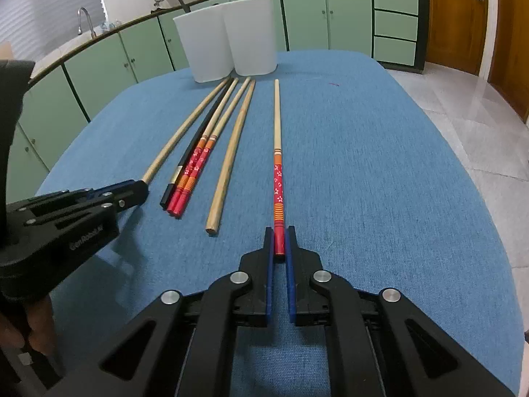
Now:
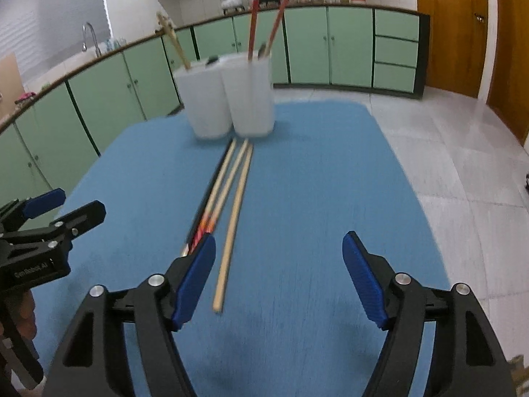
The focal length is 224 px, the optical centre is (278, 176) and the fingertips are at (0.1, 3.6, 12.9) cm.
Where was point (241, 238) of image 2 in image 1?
[242, 155]
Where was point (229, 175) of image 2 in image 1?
[231, 102]
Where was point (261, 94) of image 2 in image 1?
[264, 31]
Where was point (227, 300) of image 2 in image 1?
[225, 217]
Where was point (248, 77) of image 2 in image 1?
[250, 14]
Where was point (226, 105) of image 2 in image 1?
[227, 46]
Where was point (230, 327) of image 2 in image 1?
[228, 252]
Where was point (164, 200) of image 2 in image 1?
[159, 132]
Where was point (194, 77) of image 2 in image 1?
[195, 16]
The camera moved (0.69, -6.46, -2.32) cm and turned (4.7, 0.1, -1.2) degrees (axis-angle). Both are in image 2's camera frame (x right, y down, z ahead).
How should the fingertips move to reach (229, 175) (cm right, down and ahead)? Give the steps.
Same point in image 1: (231, 102)
Lens distortion: small
With the camera's turn undone = (231, 102) rotated by (-4.7, -0.1, 1.2) degrees = (233, 121)
Shift in y = 121 - 175 = -54 px
Pixels from centre = 121 - 176 = -55 px
Depth = (focal length · move down - pixels from centre · move ahead) / shift = (224 · (-6.46) - (-55) · (-2.32)) / (-54) = (-1447.04 - 127.6) / (-54) = -1574.64 / (-54) = 29.2 cm
Right of the camera = (x - centre x) · depth / focal length = (229 - 278) · 29.2 / 224 = -6.4 cm
Down from the camera = (y - centre y) · depth / focal length = (175 - 176) · 29.2 / 224 = -0.1 cm
Offset = (right, down, depth) - fingertips = (-6.4, -0.1, 29.2) - (0.1, 3.6, 12.9) = (-6.5, -3.7, 16.3) cm
Would the fingertips close on that exact spot? no
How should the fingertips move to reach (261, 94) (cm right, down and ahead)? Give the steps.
Same point in image 1: (264, 31)
Lens distortion: too large to triangulate
Depth ≈ 30.7 cm
Right of the camera ≈ -2.5 cm
Down from the camera ≈ -11.8 cm
Offset = (right, down, depth) - fingertips = (-2.5, -11.8, 30.7) - (0.1, 3.6, 12.9) = (-2.6, -15.4, 17.8) cm
Would the fingertips close on that exact spot? no
